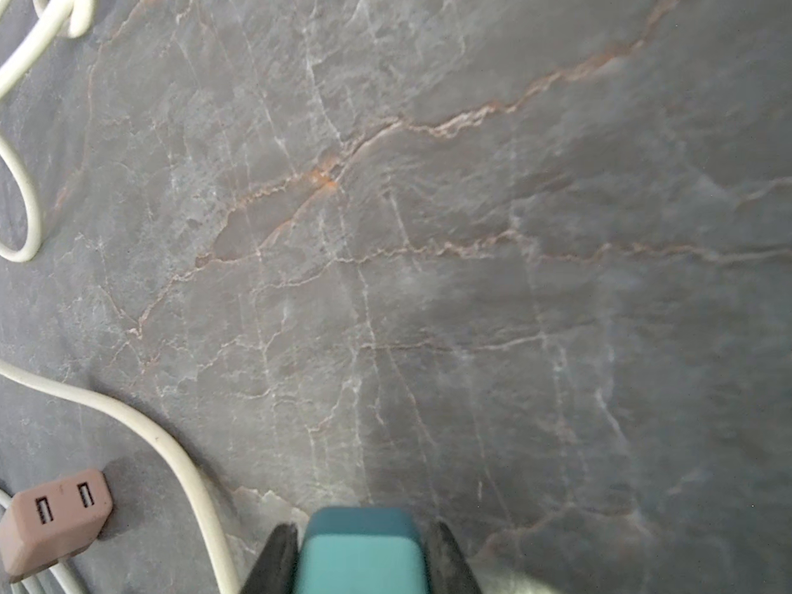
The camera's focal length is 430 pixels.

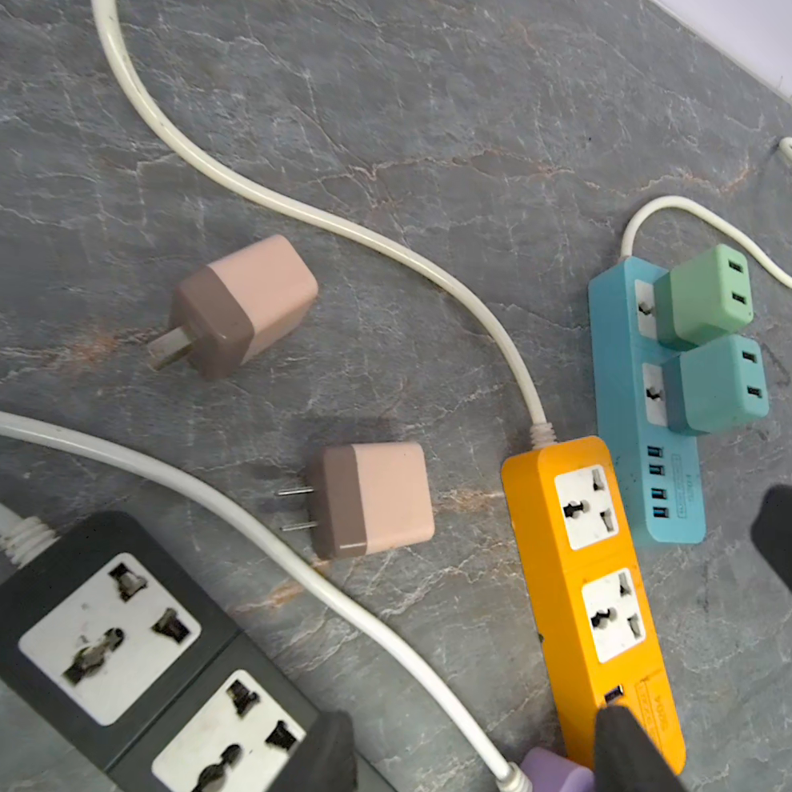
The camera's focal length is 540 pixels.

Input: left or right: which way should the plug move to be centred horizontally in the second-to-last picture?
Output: Right
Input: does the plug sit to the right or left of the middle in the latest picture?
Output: Left
